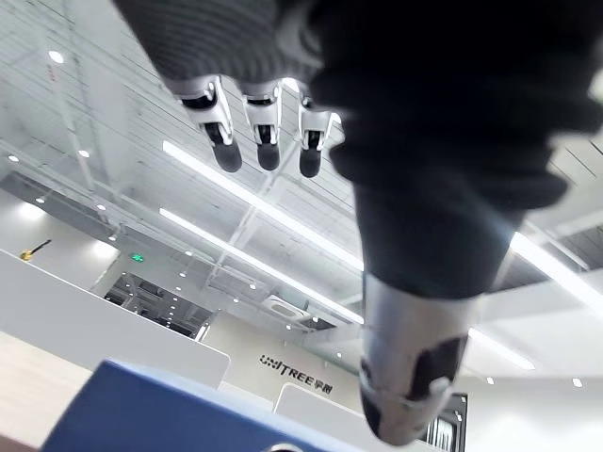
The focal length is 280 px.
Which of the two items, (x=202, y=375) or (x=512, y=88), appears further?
(x=202, y=375)

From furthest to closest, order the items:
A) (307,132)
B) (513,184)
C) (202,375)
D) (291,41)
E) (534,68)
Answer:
1. (202,375)
2. (307,132)
3. (291,41)
4. (534,68)
5. (513,184)

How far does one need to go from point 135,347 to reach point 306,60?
96.9cm

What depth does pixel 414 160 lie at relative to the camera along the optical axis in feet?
0.302

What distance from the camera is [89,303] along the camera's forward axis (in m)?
0.801

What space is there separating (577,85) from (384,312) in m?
0.110

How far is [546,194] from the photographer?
8.5 centimetres

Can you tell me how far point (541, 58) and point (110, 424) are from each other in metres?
0.212

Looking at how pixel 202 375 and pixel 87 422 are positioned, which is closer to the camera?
pixel 87 422

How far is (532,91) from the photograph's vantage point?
0.108 meters

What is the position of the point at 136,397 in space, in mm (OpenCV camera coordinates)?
(-69, 66, 114)

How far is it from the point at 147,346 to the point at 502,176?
1003mm

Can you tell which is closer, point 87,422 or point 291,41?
point 87,422

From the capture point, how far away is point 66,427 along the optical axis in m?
0.106

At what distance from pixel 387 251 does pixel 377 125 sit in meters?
0.052

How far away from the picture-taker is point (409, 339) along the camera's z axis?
0.487 ft

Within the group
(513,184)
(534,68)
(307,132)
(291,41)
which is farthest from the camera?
(307,132)

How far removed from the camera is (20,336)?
2.430ft

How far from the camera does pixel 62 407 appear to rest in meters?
0.217

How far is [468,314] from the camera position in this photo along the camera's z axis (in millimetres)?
144

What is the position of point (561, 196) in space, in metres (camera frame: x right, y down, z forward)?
(0.077, -0.011, 0.087)

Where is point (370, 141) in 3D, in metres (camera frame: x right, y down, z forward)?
(0.020, -0.030, 0.093)
